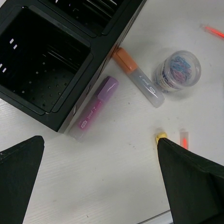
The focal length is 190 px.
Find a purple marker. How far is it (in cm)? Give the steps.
Location: (95, 107)
Edges: (74, 137), (114, 78)
Apparent size = √((114 - 74)² + (137 - 78)²) = 71 px
Physical size ≈ 11.3 cm
Distance = focal length · physical size / apparent size = 190 · 11.3 / 71 = 30.2 cm
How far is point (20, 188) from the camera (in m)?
0.112
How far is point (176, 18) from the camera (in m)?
0.353
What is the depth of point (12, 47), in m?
0.199
